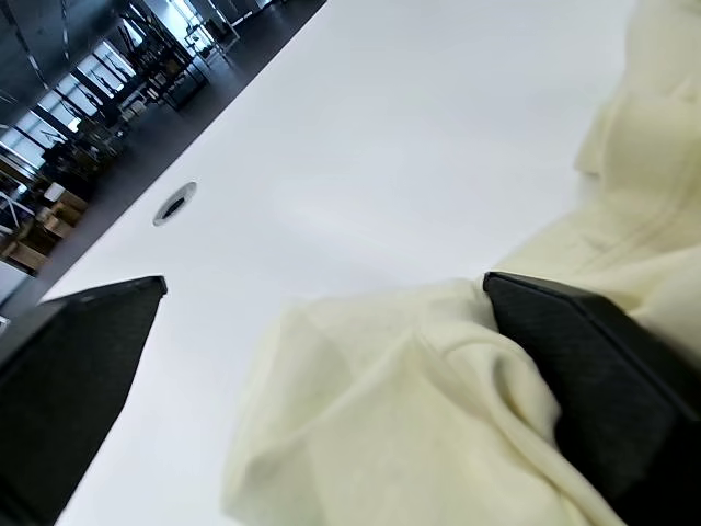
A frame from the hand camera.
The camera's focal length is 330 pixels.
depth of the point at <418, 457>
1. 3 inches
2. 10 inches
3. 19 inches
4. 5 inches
1.

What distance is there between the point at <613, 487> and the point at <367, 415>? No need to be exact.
2 inches.

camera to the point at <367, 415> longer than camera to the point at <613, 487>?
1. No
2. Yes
2.

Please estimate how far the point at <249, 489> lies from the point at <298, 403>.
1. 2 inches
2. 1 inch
2.

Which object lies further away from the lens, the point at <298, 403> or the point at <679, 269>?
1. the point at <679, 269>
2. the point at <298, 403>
2.

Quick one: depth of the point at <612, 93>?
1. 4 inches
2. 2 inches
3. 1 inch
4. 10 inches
1.

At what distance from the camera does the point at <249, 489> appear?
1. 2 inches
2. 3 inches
2.

